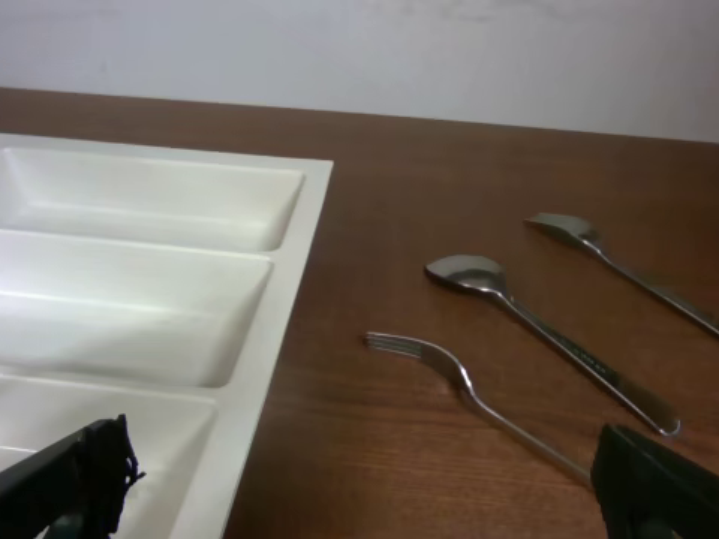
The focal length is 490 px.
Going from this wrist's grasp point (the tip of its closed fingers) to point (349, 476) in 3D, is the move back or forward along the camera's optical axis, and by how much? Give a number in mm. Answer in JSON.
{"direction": "forward", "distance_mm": 150}

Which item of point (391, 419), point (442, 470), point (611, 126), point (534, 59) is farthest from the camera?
point (611, 126)

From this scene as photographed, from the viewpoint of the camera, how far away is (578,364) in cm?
30.4

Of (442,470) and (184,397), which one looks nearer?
(184,397)

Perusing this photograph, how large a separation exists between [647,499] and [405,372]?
0.724ft

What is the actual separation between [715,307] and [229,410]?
345 millimetres

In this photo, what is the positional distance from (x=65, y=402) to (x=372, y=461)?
151 mm

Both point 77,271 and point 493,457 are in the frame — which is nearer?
point 493,457

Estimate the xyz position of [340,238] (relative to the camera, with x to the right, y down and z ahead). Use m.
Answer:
(-0.015, -0.025, 0.397)

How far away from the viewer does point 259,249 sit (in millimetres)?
380

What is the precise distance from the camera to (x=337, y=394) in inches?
11.12

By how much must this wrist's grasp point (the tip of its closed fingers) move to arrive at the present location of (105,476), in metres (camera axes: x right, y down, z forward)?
(-0.045, 0.003, -0.009)

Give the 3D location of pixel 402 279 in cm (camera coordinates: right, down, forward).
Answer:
(3.2, 0.7, 36.2)

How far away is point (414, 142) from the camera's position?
537 millimetres

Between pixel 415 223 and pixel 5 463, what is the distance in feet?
1.04

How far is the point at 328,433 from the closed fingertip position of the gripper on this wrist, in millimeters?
177

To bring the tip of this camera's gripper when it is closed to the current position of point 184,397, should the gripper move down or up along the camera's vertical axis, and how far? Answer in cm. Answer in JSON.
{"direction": "down", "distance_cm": 2.3}

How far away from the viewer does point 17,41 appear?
22.29 inches

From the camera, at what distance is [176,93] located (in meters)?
0.59

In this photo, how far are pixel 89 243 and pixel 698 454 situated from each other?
0.37 meters

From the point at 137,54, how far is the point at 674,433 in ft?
2.07

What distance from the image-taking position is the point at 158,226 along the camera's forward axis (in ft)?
1.28

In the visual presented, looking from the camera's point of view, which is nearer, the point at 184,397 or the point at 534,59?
the point at 184,397

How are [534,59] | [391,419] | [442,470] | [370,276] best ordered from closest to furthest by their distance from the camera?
[442,470], [391,419], [370,276], [534,59]

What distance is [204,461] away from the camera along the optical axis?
0.641ft

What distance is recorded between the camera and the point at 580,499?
24.0 cm

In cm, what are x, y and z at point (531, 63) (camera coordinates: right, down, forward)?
(19.1, -23.0, 53.9)
